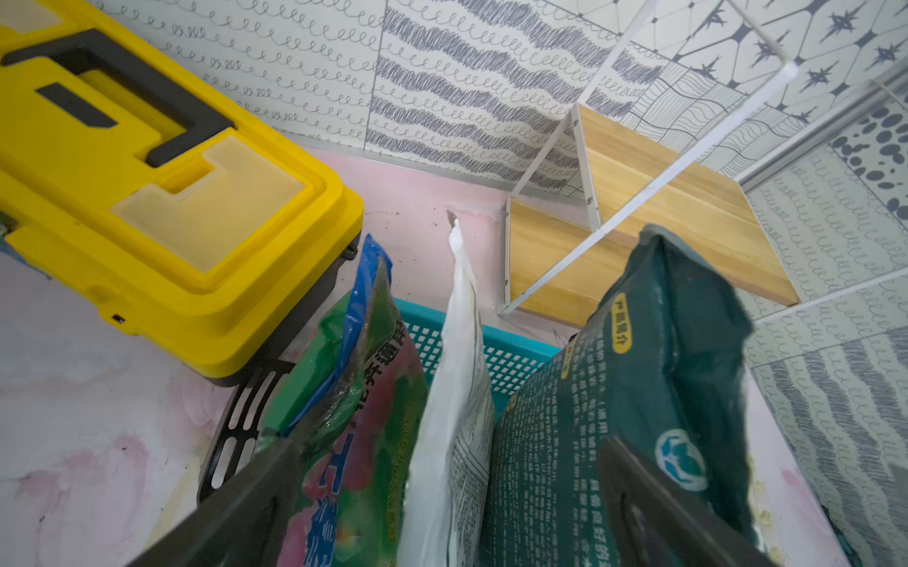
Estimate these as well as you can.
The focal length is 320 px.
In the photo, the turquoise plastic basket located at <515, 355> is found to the right of the gripper.
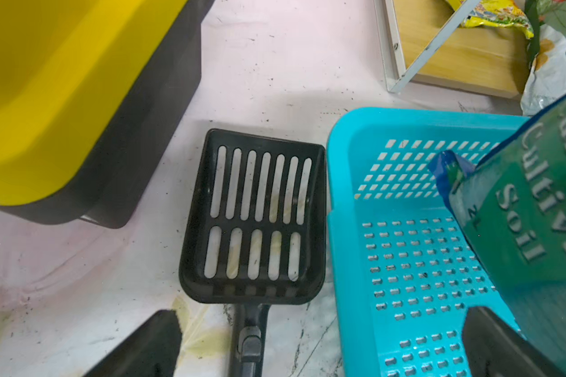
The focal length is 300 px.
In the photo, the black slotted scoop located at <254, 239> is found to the left of the gripper.
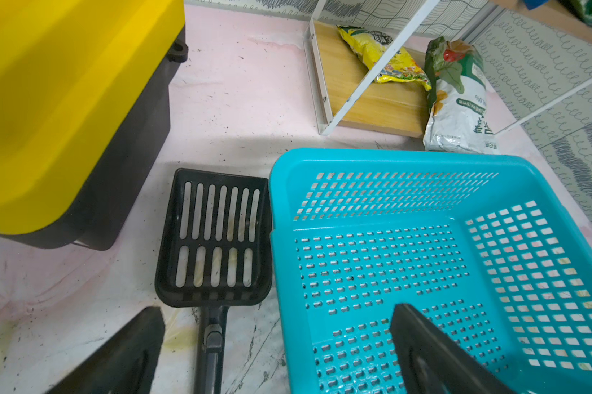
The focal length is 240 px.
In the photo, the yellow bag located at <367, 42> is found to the right of the gripper.
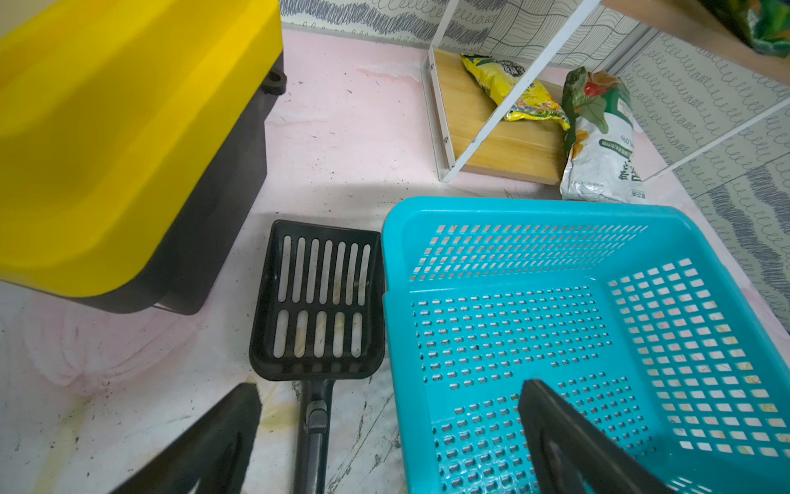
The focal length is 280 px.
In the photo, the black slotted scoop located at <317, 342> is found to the left of the gripper.
